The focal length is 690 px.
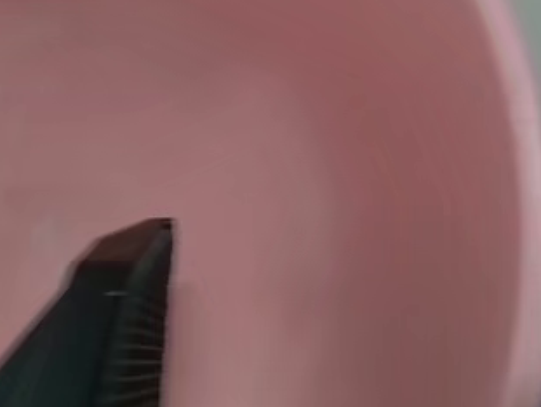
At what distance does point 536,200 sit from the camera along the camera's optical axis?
0.206ft

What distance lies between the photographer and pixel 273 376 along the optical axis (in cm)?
10.0

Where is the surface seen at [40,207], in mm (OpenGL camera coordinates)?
(-42, -1, -125)

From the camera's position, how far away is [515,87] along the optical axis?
2.46 inches

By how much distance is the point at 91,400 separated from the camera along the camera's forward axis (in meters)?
0.063

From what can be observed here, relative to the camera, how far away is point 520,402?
63 mm

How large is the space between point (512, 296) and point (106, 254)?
0.045 m

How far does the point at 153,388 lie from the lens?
0.257 feet

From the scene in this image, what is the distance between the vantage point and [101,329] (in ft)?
0.227

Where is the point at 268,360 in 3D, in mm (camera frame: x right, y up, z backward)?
(0, -23, -101)

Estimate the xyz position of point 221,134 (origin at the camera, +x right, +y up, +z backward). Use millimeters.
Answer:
(-8, 11, -114)

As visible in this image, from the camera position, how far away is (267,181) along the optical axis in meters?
0.110

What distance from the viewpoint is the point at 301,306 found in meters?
0.102
